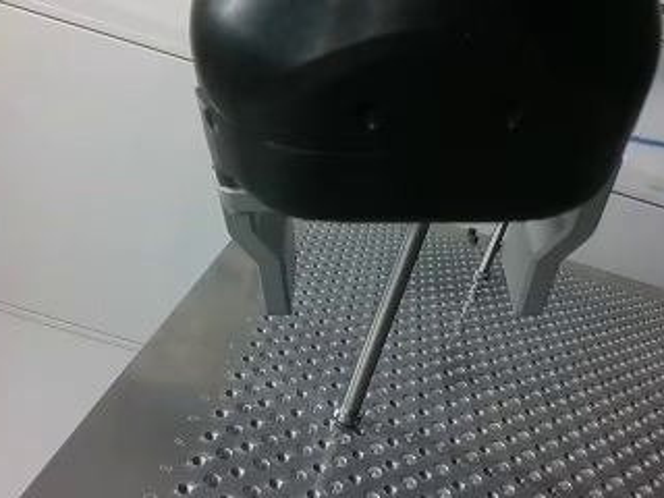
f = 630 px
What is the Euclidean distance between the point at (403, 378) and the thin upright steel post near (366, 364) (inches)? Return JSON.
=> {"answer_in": 3.5}
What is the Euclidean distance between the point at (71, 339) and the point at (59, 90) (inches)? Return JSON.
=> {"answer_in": 22.1}
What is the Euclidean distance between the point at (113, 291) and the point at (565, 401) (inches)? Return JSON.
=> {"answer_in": 46.8}
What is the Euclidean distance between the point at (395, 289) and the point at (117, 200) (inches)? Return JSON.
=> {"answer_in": 44.9}
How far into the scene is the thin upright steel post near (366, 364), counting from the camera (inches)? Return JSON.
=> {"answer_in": 14.2}
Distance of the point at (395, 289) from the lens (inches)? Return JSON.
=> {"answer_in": 13.4}
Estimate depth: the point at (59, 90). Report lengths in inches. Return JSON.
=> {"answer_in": 50.8}
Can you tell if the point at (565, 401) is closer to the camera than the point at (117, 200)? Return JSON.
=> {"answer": true}
